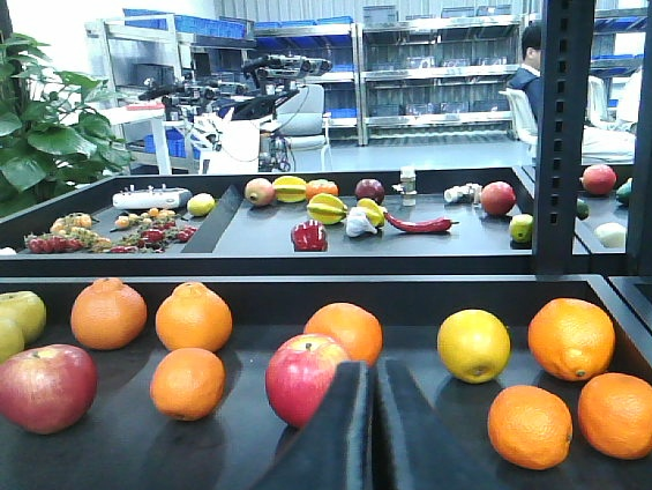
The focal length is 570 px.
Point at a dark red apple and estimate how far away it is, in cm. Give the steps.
Location: (499, 195)
Endpoints: (480, 198), (515, 198)
Apparent size = 515 - 480 = 35 px
Actual size ~ 7.6 cm
Depth = focal length * actual size / apparent size = 570 * 7.6 / 35 = 123.8 cm
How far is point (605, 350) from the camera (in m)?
0.63
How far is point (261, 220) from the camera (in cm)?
141.0
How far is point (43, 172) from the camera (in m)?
2.17
